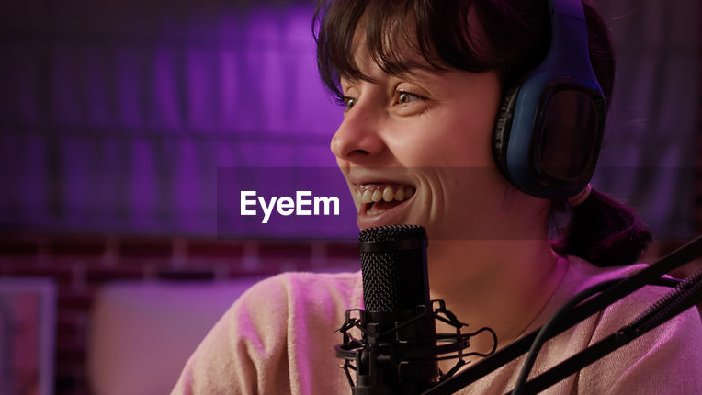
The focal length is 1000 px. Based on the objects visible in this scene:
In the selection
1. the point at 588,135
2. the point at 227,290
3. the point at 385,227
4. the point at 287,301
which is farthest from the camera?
the point at 227,290

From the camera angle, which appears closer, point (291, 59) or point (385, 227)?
point (385, 227)

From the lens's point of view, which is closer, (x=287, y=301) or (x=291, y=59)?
(x=287, y=301)

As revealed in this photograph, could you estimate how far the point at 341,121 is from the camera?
965 mm

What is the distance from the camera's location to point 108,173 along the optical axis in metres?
3.72

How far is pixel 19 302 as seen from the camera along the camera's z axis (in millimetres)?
3612

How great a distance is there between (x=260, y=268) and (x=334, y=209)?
3085mm

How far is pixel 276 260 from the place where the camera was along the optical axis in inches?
149

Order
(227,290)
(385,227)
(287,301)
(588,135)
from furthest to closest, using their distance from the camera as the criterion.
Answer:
1. (227,290)
2. (287,301)
3. (588,135)
4. (385,227)

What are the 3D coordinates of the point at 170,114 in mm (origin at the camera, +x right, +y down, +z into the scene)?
(-667, -308, 3723)

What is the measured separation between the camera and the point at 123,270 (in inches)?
149

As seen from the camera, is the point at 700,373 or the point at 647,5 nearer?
the point at 700,373

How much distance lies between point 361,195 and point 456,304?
18 cm

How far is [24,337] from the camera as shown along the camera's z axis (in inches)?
142

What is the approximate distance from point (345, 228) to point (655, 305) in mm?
257

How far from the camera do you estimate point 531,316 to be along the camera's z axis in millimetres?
998

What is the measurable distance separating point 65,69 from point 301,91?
87 cm

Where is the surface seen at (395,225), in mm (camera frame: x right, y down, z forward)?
(32, 20, 723)

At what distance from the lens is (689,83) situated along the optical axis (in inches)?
148

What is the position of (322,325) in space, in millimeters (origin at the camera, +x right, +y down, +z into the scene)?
(-30, 135, 1048)

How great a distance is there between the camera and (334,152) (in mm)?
842

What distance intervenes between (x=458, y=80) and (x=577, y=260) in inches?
11.6

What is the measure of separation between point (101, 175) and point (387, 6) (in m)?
2.99
